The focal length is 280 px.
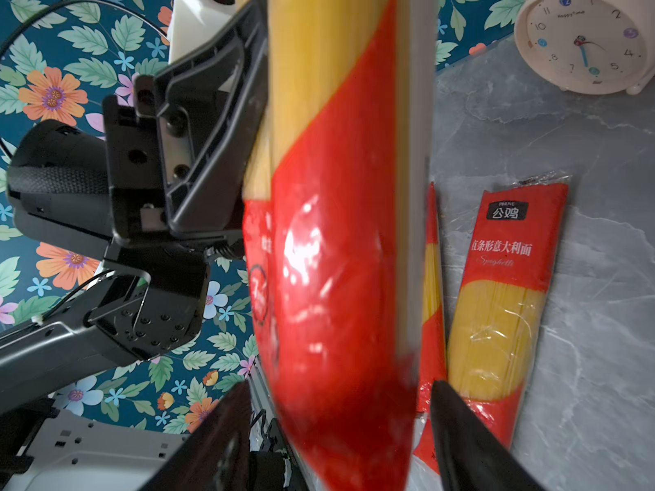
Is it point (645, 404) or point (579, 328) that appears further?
point (579, 328)

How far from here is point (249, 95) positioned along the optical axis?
0.079m

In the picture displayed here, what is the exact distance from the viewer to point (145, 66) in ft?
1.900

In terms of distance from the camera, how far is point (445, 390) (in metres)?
0.084

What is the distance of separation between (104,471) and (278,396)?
1.273 feet

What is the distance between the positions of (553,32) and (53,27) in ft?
2.598

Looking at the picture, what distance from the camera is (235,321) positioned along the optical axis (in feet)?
2.403

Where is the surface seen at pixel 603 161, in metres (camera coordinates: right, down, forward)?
(0.270, -0.077, 0.254)

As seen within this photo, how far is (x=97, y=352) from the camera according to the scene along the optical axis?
21.5 centimetres

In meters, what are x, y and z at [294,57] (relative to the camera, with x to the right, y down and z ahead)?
(-0.006, -0.036, 0.055)

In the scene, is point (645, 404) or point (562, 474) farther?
point (562, 474)

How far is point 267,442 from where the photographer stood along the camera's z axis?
1.762 ft

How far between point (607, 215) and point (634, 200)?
0.021 metres

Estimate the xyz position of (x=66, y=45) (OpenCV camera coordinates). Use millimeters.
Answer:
(-489, -353, 525)

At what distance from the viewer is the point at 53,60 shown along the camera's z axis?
521mm

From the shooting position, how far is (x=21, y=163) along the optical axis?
0.156 metres

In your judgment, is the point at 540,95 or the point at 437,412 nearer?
the point at 437,412

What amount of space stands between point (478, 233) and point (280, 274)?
30.8 centimetres

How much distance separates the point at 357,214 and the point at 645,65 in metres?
0.338

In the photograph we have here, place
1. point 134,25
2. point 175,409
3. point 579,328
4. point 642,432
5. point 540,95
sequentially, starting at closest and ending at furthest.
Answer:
1. point 642,432
2. point 579,328
3. point 540,95
4. point 134,25
5. point 175,409

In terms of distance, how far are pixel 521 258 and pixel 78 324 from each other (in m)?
0.377

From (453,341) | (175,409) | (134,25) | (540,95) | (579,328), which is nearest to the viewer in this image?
(579,328)

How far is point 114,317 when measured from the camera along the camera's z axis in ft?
0.670
